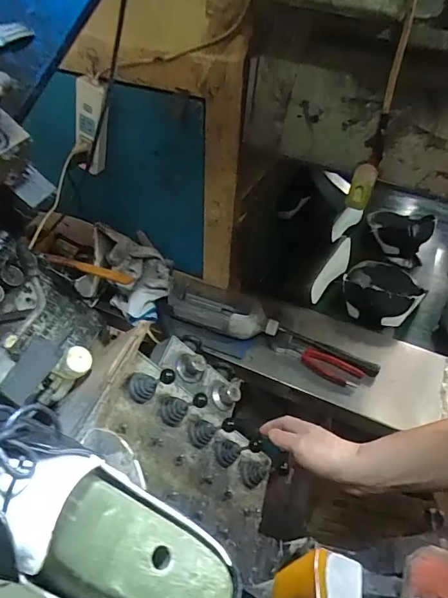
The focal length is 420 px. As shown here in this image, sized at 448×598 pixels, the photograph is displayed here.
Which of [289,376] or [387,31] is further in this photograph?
[289,376]

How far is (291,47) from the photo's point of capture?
0.59 meters

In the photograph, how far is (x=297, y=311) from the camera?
0.97m

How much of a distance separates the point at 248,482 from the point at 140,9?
2.944ft

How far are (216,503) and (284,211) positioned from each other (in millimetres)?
827

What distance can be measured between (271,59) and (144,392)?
0.52 m

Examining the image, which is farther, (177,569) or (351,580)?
(351,580)

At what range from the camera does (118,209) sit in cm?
91.1

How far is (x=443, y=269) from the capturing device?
1.19m

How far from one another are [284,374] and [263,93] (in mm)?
499

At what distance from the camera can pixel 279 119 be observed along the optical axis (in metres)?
0.65

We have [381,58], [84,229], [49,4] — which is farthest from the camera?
[84,229]

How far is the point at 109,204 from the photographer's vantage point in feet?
2.95

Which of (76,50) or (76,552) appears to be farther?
(76,50)

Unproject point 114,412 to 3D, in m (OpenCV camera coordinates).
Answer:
(-0.151, 0.156, 0.581)

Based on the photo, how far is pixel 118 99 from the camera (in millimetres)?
726

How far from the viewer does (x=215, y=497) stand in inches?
25.04

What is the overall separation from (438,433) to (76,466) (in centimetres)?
38.5

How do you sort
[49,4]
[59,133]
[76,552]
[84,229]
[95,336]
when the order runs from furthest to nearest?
[84,229], [95,336], [59,133], [49,4], [76,552]

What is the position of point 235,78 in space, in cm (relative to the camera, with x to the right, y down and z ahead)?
(1.8, -32.4, 62.1)

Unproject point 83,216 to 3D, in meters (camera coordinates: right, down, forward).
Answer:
(-0.308, -0.180, 0.926)

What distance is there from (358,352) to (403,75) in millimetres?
514

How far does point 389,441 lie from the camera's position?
17.91 inches
